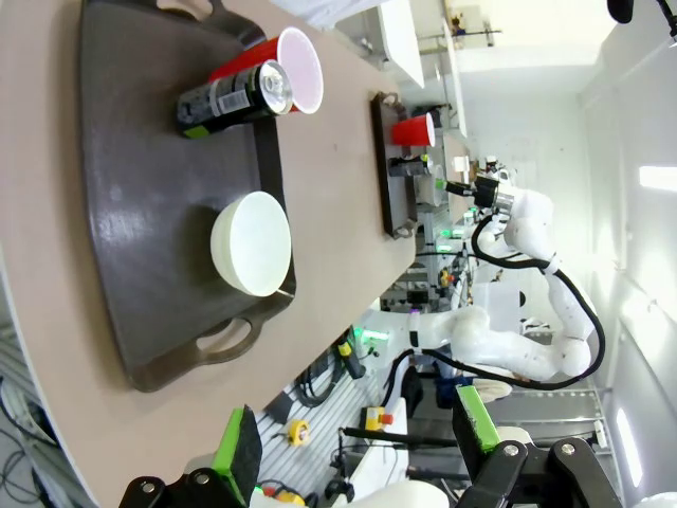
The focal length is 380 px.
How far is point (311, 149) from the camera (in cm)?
64.2
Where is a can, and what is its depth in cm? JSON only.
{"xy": [257, 92], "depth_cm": 30.5}
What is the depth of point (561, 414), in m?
3.68
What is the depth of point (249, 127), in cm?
48.4
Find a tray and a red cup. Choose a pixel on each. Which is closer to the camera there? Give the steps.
Tray: at (159, 185), depth ~ 35.4 cm
Red cup: at (415, 131), depth ~ 95.9 cm
Compare the depths: 35.4 < 95.9
Closer to the camera: tray
